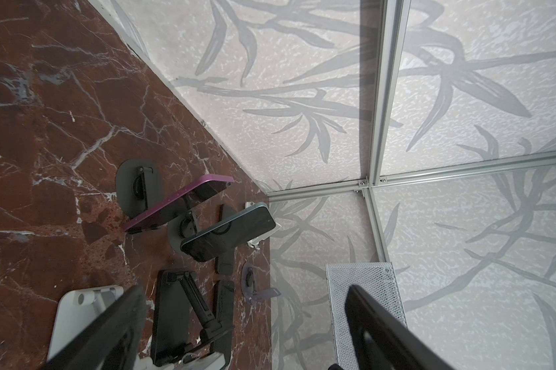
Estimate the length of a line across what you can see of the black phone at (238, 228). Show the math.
Actual size ≈ 14.6 cm
Opposite edges: (188, 254), (270, 213)
Apparent size = sqrt((270 - 188)^2 + (254 - 213)^2) = 92 px
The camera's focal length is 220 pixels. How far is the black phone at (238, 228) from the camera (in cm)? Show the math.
Distance = focal length * actual size / apparent size = 220 * 14.6 / 92 = 34.9 cm
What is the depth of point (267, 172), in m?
0.800
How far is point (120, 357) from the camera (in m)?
0.079
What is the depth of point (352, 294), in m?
0.089
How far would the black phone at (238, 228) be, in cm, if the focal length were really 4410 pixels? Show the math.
Distance = focal length * actual size / apparent size = 4410 * 14.6 / 92 = 699.8 cm
